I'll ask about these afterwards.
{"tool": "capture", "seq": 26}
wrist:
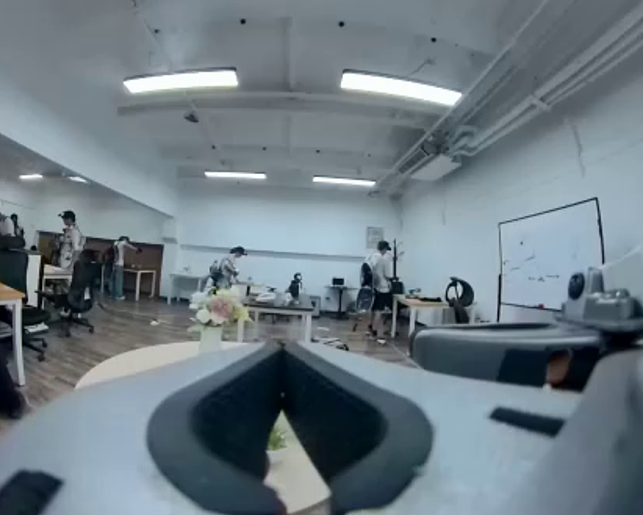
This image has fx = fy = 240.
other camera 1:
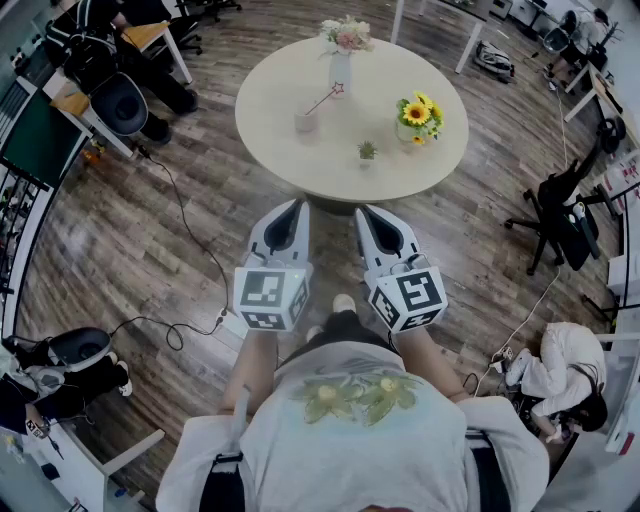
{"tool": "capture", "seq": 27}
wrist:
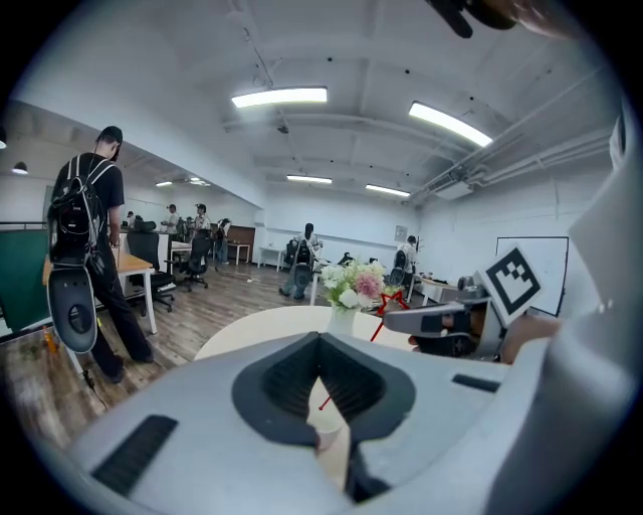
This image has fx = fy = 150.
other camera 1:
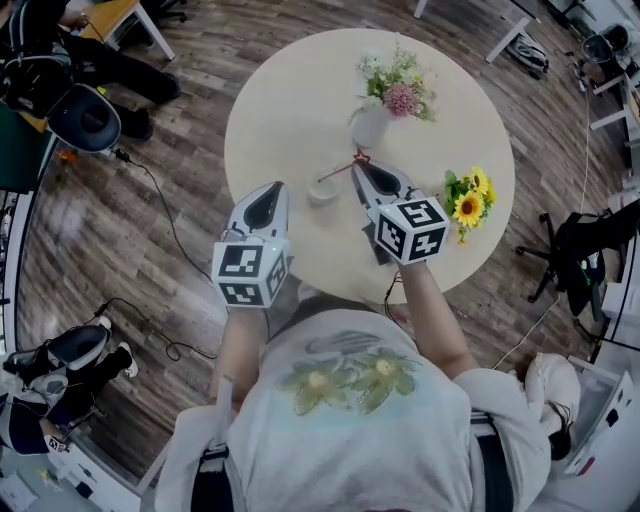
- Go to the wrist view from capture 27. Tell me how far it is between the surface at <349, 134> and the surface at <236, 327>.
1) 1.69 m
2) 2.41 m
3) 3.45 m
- 3
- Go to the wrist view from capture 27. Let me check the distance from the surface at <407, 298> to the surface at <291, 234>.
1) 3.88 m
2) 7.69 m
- 1
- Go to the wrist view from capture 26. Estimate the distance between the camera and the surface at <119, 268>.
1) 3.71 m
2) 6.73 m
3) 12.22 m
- 1
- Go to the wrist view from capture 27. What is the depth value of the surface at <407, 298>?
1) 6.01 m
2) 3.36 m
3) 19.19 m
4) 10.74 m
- 2
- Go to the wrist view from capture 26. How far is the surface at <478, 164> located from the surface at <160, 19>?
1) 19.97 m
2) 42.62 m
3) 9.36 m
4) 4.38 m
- 4
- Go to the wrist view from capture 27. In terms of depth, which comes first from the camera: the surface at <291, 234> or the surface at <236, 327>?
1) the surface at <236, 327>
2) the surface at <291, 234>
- 1
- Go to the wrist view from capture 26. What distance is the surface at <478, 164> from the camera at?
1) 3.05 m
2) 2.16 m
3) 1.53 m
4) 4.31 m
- 1
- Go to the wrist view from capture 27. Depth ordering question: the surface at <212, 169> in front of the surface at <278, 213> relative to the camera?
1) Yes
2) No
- 1
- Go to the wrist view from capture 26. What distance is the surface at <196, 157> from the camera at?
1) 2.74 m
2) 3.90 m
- 2
